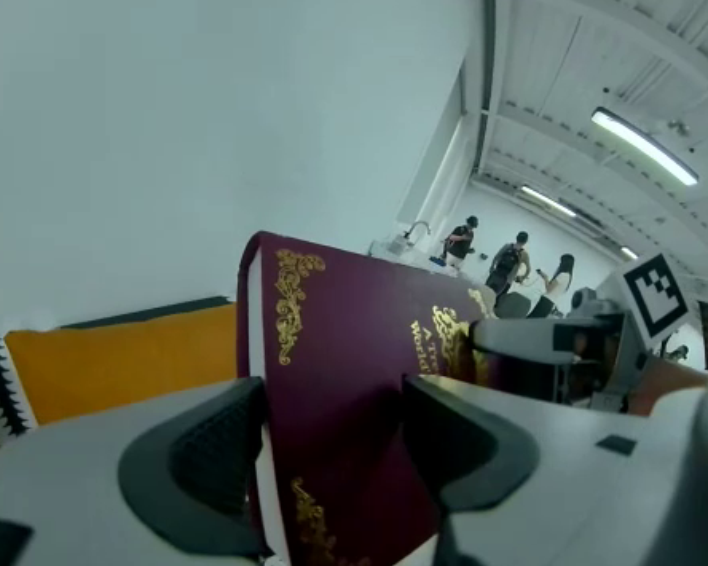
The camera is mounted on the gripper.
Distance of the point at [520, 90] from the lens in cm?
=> 186.7 centimeters.
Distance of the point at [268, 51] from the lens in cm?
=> 32.5 centimeters.
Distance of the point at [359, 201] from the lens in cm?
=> 99.1 centimeters.
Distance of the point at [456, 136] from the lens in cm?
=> 257.0 centimeters.
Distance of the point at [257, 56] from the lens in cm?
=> 31.7 centimeters.
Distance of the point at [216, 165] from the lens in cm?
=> 39.0 centimeters.
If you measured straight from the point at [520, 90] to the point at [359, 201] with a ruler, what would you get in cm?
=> 263.6 centimeters.
